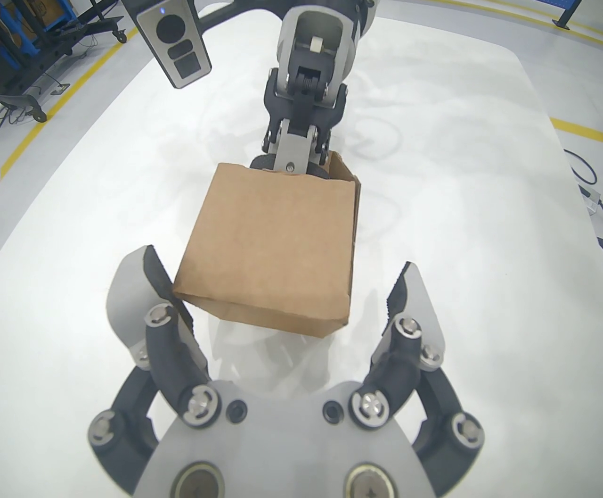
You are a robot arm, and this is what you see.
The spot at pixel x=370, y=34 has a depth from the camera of 14 in.
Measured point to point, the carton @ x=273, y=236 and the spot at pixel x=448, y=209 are 8 in apart.
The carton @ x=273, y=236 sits 4 in from the camera.
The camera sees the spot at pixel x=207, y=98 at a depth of 11 in.
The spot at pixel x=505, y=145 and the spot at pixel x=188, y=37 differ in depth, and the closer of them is the spot at pixel x=188, y=37.
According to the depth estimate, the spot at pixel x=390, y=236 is 8 in from the camera.
